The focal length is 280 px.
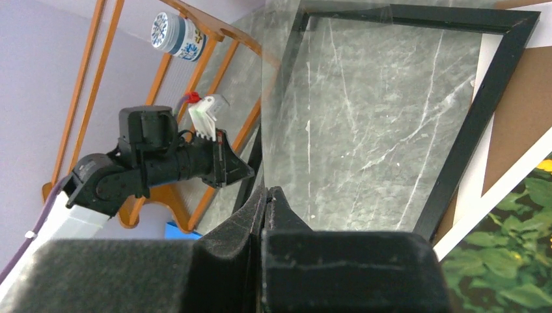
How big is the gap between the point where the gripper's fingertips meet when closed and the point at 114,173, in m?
0.305

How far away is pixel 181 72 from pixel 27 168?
405mm

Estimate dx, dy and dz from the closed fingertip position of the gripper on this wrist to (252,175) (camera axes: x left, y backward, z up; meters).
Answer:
(0.050, -0.401, -0.020)

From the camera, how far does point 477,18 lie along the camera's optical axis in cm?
35.4

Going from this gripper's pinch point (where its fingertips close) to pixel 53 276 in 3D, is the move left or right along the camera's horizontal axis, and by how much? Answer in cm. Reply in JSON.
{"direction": "left", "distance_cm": 1.9}

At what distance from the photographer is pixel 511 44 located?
329 mm

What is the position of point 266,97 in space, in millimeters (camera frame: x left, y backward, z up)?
(29, -572, 116)

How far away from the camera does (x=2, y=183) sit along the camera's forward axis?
1.921 ft

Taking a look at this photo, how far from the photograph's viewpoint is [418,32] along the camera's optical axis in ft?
1.338

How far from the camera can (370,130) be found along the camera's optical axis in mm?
450

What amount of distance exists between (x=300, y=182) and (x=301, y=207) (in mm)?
45

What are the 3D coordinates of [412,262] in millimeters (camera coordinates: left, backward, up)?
(-15, -31, -12)

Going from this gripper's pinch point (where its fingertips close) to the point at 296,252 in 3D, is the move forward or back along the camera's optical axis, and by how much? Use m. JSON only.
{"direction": "back", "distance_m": 0.117}

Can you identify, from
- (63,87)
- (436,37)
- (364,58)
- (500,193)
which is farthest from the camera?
(63,87)

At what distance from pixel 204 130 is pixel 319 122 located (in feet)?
0.667

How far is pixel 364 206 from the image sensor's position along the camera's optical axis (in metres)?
0.449

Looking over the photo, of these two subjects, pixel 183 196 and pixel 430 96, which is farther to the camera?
pixel 183 196

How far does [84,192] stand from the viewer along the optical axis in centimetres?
34.5

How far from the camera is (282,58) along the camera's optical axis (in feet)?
1.855

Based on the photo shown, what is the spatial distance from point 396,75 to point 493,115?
141mm

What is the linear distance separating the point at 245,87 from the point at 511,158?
495 mm

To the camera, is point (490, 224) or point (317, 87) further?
point (317, 87)

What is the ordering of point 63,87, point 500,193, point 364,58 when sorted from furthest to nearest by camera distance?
point 63,87 > point 364,58 > point 500,193

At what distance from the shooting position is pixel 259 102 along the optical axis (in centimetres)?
59.5

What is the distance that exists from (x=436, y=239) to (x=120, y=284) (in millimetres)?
427

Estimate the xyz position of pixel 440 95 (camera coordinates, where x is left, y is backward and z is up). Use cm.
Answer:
(-21.8, -38.5, 8.2)

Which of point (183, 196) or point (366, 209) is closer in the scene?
point (366, 209)
